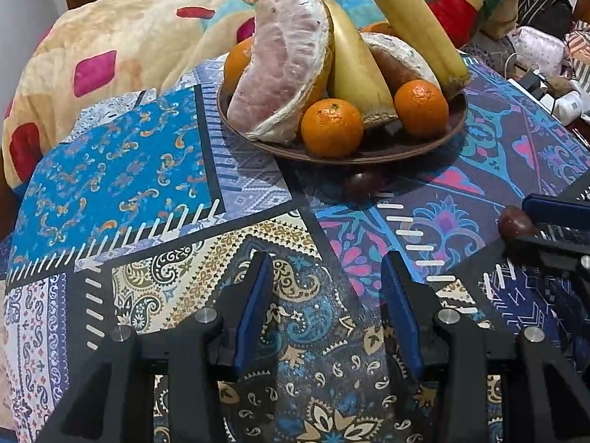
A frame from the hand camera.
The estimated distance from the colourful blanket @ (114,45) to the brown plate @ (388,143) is 21 in.
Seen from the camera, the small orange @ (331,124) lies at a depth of 6 in.
